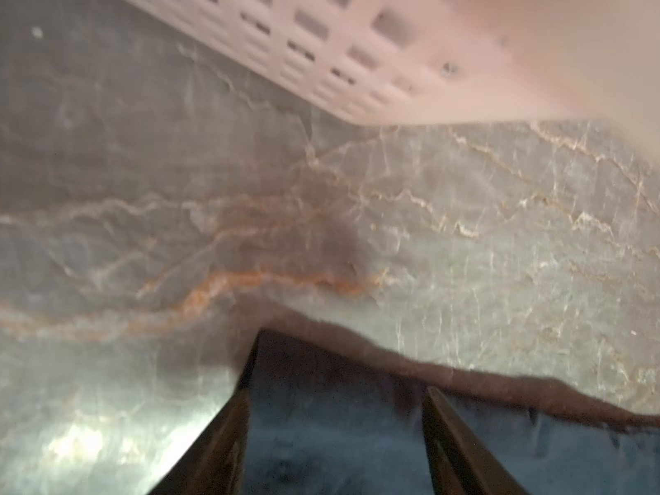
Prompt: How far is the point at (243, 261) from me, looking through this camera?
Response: 0.110m

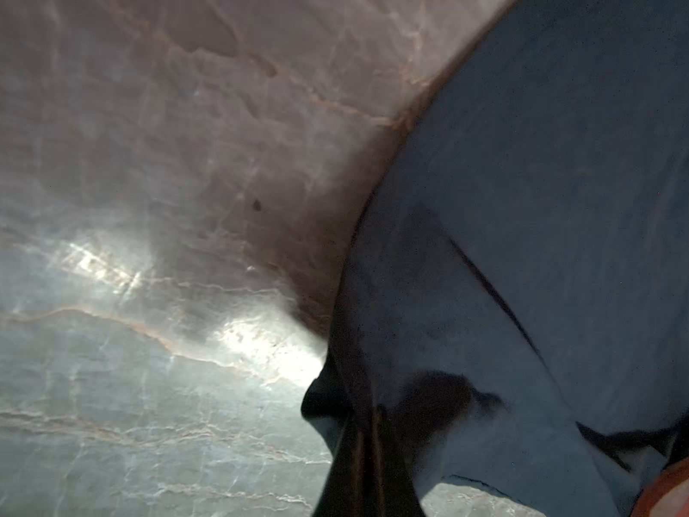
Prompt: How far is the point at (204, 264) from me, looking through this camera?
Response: 0.120m

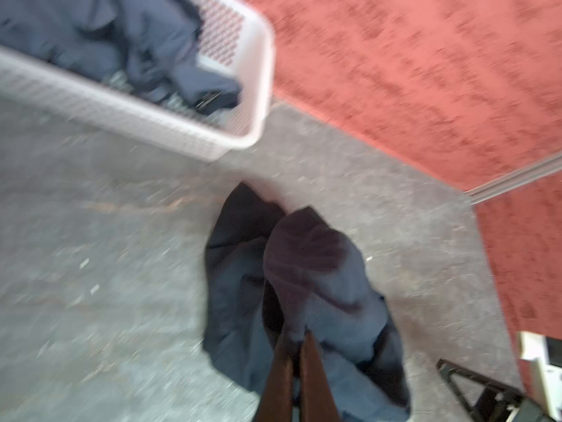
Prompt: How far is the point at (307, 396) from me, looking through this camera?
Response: 0.064m

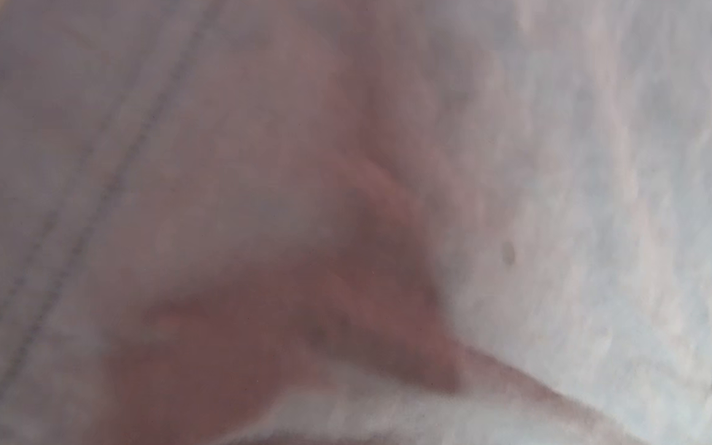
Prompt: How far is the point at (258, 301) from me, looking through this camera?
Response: 0.098m

